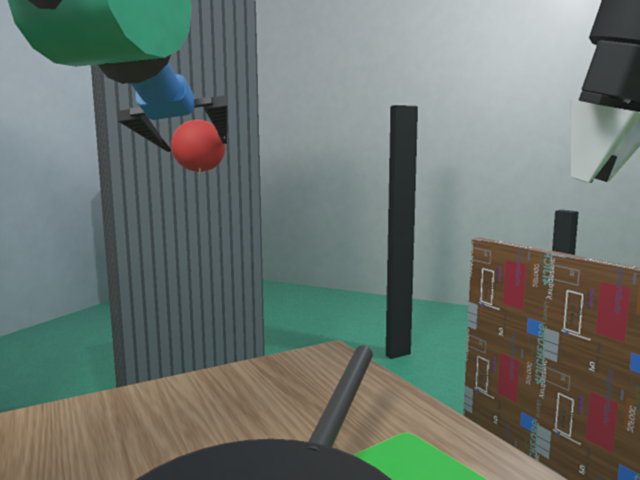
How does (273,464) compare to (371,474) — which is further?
(273,464)

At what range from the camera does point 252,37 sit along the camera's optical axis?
1581mm

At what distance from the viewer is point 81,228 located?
305.7cm

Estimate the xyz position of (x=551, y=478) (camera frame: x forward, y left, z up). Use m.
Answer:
(0.471, -0.217, -0.223)

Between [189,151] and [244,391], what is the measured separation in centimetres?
33.8

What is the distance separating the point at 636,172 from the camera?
2.657 m

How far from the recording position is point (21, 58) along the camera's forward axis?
2.650 m

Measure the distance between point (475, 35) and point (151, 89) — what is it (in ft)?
9.061

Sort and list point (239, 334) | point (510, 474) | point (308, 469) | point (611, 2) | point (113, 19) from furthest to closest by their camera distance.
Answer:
point (239, 334)
point (510, 474)
point (308, 469)
point (113, 19)
point (611, 2)

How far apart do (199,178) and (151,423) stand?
108.8 centimetres

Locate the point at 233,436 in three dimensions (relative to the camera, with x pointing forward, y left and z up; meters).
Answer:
(0.543, 0.093, -0.212)

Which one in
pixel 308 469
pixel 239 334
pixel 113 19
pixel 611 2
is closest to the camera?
pixel 611 2

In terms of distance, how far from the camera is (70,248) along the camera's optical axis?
2.998m

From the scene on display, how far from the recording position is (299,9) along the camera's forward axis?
10.938 feet

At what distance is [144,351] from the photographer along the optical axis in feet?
5.125

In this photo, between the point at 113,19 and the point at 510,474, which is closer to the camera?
the point at 113,19

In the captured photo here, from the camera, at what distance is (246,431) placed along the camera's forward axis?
55.3 centimetres

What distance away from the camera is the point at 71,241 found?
3001mm

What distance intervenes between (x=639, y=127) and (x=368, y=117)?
300.3 centimetres

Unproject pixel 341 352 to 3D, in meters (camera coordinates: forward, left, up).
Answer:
(0.768, -0.033, -0.172)

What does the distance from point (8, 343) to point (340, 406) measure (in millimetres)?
2632

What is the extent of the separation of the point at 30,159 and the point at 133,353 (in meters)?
1.740

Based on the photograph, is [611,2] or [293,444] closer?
[611,2]
